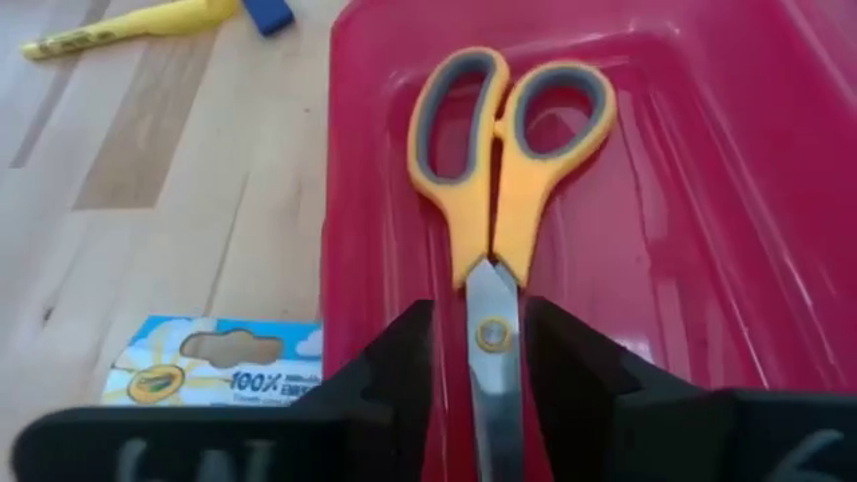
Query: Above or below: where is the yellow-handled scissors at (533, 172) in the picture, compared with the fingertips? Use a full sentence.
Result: In the picture, the yellow-handled scissors at (533, 172) is above the fingertips.
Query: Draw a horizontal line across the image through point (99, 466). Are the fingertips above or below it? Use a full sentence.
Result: The fingertips appear above point (99, 466) in the image.
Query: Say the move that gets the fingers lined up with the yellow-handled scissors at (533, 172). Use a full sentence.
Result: To aim the arm at the yellow-handled scissors at (533, 172), jog it 2.7 centimetres right and 2.5 centimetres up.
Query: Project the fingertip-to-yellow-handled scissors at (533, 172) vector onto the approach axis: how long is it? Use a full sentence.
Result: Only counting the approach direction, the yellow-handled scissors at (533, 172) are forward of the fingertip plane by 5.7 centimetres.
